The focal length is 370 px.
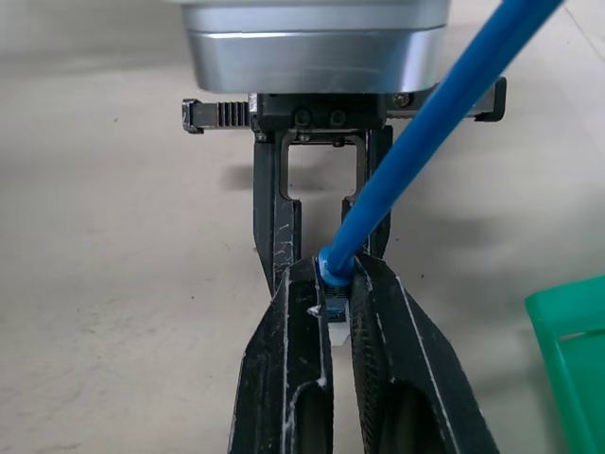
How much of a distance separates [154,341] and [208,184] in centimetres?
6.6

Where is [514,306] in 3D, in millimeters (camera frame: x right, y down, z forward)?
(80, 29, 137)

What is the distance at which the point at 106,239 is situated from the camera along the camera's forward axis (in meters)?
0.148

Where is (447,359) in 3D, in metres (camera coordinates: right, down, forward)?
(0.025, 0.022, 0.062)

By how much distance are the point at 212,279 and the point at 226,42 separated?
91 mm

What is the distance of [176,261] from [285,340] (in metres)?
0.093

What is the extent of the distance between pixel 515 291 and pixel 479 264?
0.016 m

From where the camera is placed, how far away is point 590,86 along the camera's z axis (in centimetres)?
18.6

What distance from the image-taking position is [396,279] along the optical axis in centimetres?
7.9

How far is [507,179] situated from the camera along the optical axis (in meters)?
0.161

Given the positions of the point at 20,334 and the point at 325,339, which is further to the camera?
the point at 20,334

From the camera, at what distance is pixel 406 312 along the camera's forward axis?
70 millimetres

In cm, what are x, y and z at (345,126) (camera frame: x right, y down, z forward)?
(1.4, -3.0, 11.2)

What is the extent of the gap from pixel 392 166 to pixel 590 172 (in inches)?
6.02

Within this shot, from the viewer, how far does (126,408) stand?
123 millimetres

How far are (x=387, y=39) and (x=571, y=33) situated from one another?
202mm

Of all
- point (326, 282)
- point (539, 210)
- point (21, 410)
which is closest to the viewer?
point (326, 282)

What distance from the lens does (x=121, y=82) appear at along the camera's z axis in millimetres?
184

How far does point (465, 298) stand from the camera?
0.138 m

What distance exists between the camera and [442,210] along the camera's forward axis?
0.153 metres

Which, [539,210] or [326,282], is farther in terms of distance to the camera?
[539,210]

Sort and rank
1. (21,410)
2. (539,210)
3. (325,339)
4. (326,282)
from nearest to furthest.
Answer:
1. (325,339)
2. (326,282)
3. (21,410)
4. (539,210)

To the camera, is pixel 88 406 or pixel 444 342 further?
pixel 88 406
